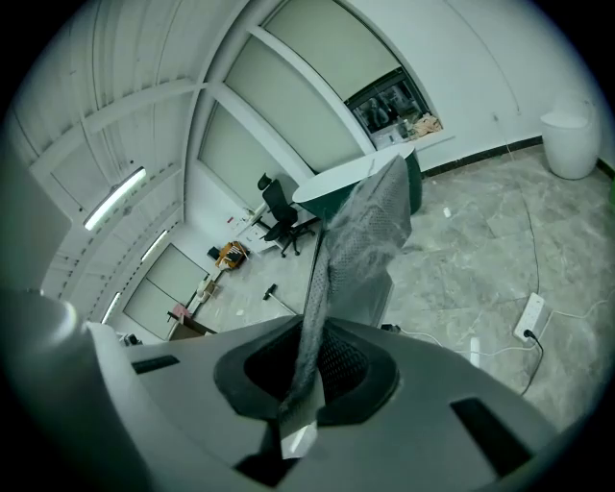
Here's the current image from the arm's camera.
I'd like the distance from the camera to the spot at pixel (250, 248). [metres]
about 3.164 metres
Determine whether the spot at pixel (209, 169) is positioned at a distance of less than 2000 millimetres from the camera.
no
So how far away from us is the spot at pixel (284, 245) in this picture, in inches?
about 101.7 inches
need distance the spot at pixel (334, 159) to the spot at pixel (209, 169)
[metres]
about 2.709 metres
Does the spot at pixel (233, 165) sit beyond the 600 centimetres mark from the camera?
no
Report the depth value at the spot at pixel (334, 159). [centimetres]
about 177.3 centimetres
